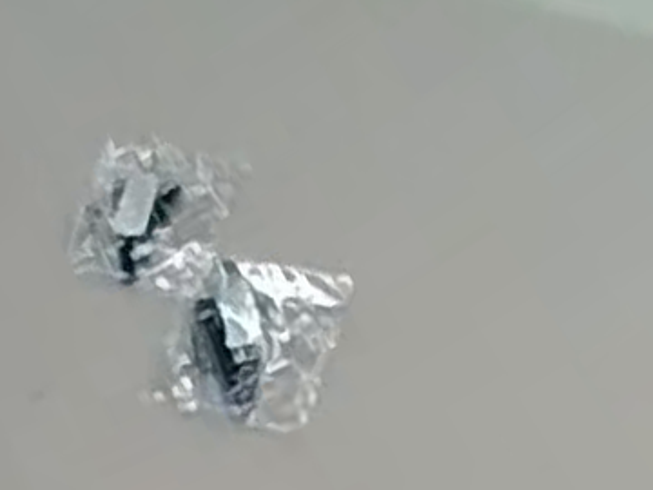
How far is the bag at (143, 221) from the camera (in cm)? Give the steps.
Endpoints: (174, 145), (122, 285)
Actual size ≈ 5.7 cm
Apparent size = √((174 - 122)² + (285 - 145)²) = 149 px
Focal length ≈ 1360 px
Distance = focal length × actual size / apparent size = 1360 × 5.7 / 149 = 52.0 cm
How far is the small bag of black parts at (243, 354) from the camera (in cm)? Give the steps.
Endpoints: (277, 262), (241, 424)
Actual size ≈ 5.7 cm
Apparent size = √((277 - 241)² + (424 - 262)²) = 166 px
Distance = focal length × actual size / apparent size = 1360 × 5.7 / 166 = 46.7 cm
